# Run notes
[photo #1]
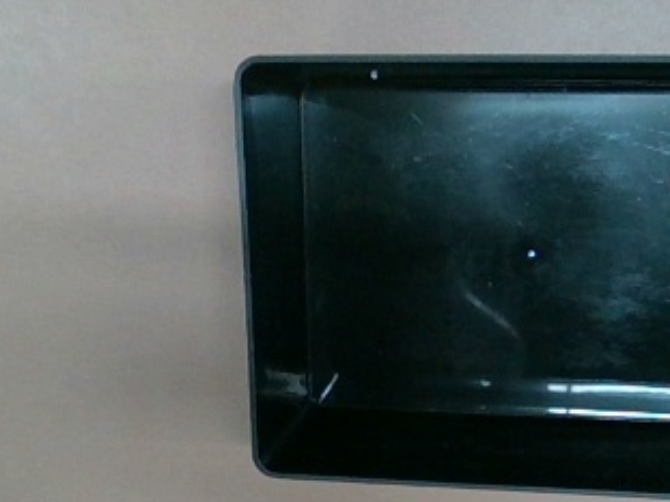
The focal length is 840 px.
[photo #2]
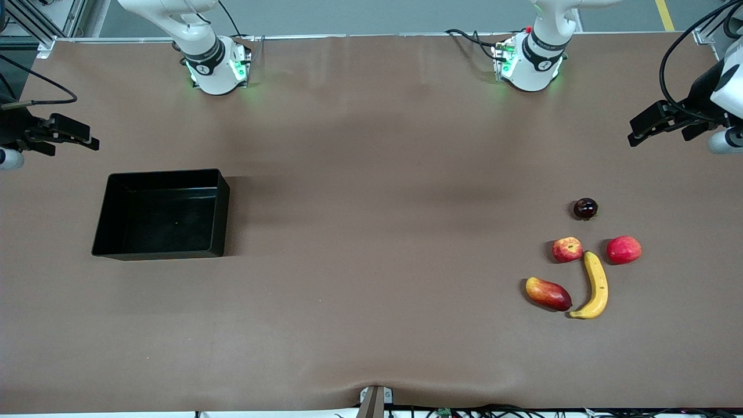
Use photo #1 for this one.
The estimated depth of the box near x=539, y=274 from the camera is 21.7 inches.
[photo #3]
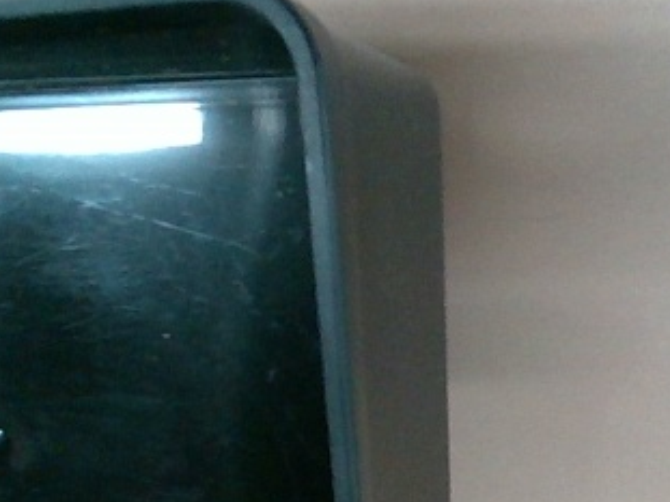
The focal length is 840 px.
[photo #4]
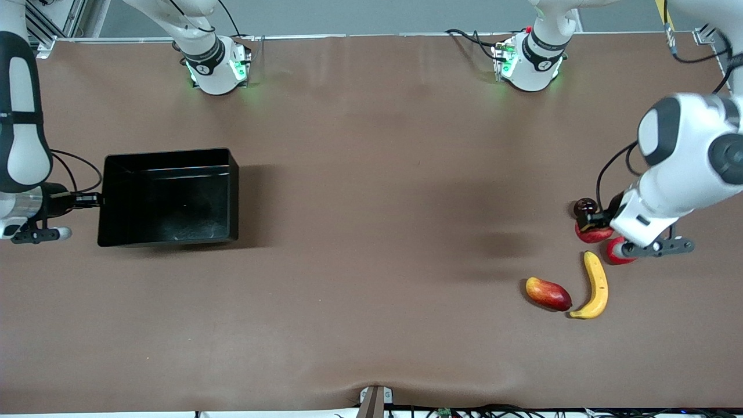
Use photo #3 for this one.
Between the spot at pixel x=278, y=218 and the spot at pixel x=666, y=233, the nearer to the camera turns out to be the spot at pixel x=278, y=218.
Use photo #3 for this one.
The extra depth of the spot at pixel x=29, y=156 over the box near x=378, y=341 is 4.1 inches.
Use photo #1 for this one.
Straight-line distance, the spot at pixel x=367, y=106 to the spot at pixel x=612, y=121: 6.2 inches.
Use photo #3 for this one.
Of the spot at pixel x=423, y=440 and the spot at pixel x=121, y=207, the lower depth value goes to the spot at pixel x=423, y=440.
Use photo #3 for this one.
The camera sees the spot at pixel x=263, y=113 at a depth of 8.9 inches.
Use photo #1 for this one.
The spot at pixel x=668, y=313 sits 21.0 inches from the camera.
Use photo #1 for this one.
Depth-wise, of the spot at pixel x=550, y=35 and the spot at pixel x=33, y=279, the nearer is the spot at pixel x=550, y=35.
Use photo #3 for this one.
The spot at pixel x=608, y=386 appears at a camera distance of 12.2 inches.
